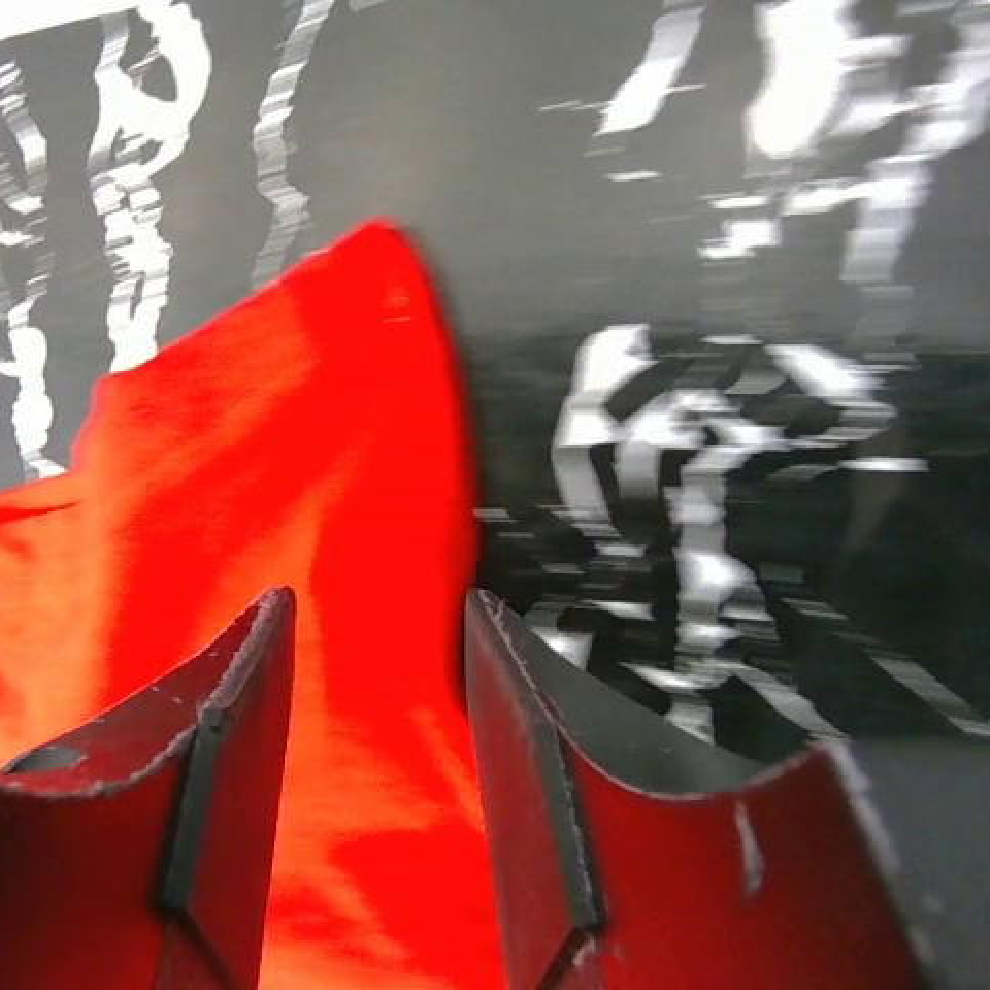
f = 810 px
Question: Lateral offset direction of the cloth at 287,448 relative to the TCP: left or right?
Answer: left

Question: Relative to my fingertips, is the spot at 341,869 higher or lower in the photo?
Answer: lower

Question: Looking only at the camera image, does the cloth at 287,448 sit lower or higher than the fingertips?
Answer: higher

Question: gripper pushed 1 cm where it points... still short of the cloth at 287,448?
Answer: yep

